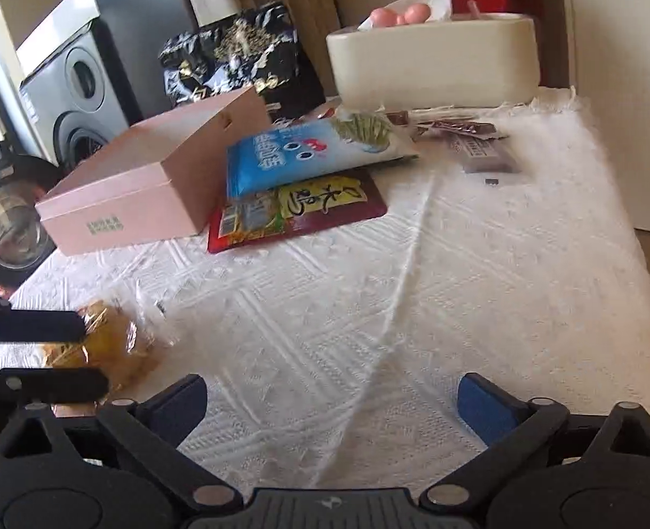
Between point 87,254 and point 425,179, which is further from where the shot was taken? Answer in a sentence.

Comparing how far point 425,179 and point 87,254 are from the camera, the farther is point 87,254.

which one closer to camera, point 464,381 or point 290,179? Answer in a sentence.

In this photo, of point 464,381 and point 290,179, the one closer to the camera is point 464,381.

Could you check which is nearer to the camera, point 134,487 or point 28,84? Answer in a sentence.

Between point 134,487 and point 28,84, the one more in the foreground is point 134,487.

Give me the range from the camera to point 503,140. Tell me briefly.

Point 503,140 has a depth from the camera of 0.312 m.

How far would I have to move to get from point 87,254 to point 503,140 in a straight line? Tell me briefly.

The distance of point 87,254 from point 503,140 is about 0.406 m.

